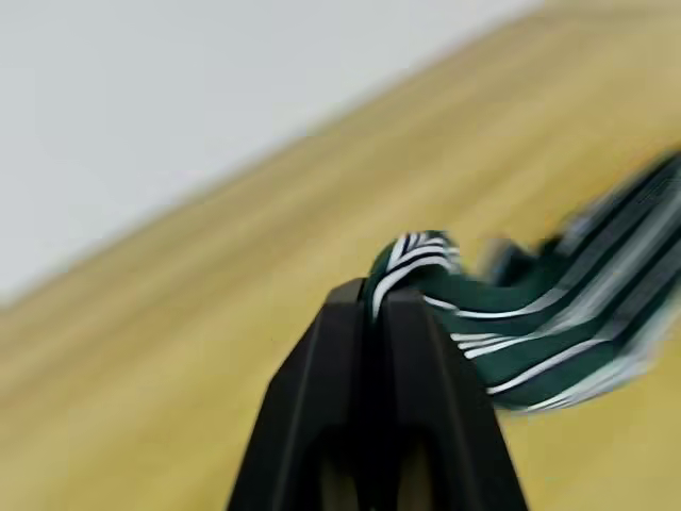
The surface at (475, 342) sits 232 millimetres from the camera.
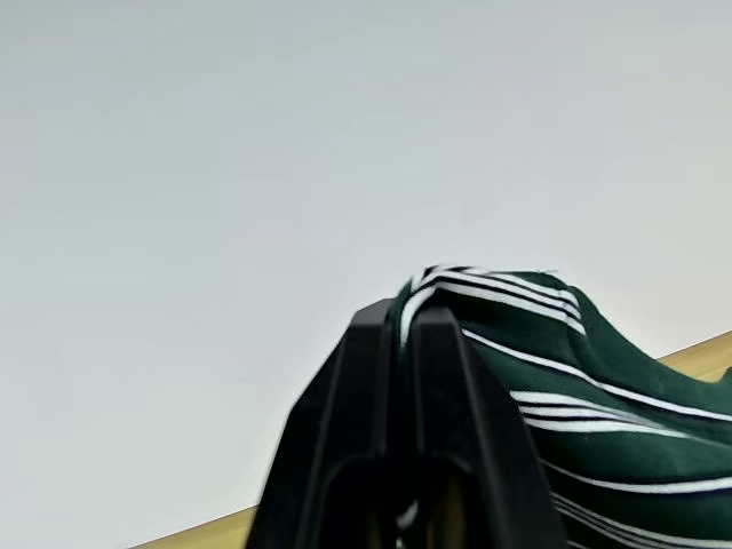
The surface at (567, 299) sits 100 millimetres from the camera.
